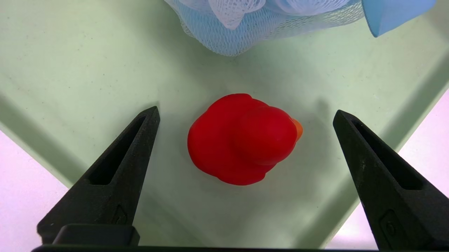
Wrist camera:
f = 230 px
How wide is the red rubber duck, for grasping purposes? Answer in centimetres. 4.5 cm.
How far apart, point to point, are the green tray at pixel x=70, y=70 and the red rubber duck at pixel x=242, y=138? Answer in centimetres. 10.1 cm.
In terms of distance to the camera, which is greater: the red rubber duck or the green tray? The green tray.
